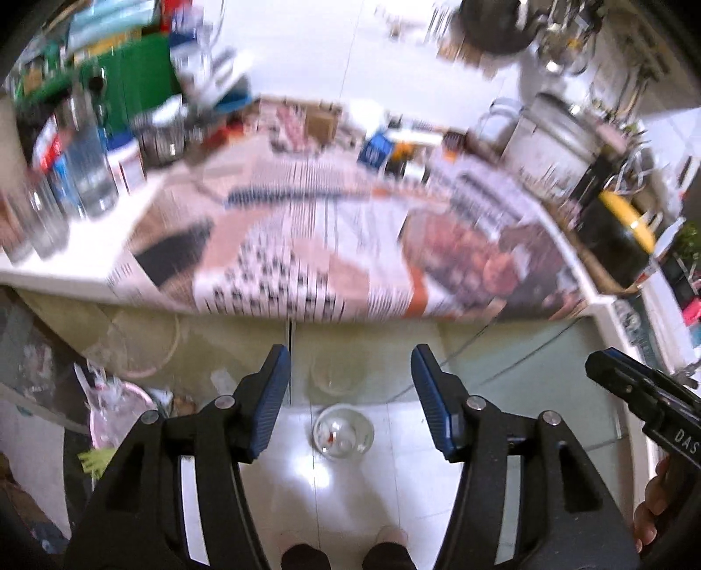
- the spot at (x=456, y=271) range from camera: 329 mm.
- the spot at (x=434, y=59) distance from lens: 484 mm.
- viewer distance to the spot at (x=512, y=392): 704 mm.
